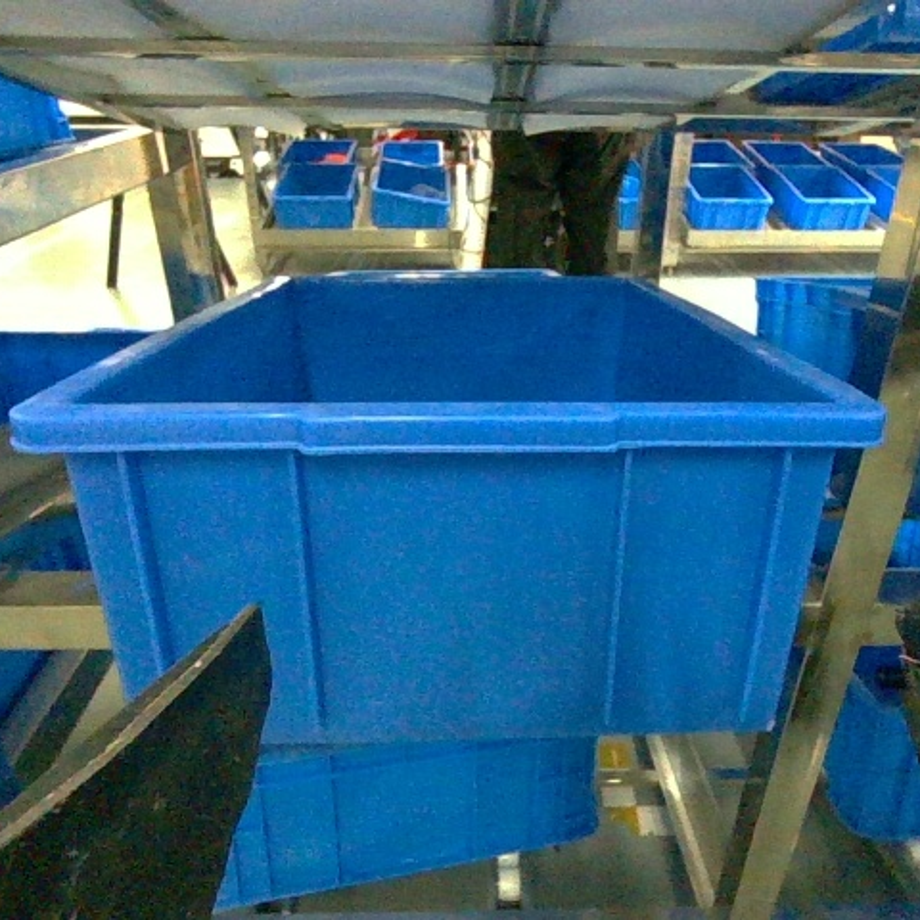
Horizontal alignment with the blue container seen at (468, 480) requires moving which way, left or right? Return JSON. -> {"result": "left"}
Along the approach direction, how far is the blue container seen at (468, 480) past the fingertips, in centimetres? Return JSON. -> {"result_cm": 19.0}
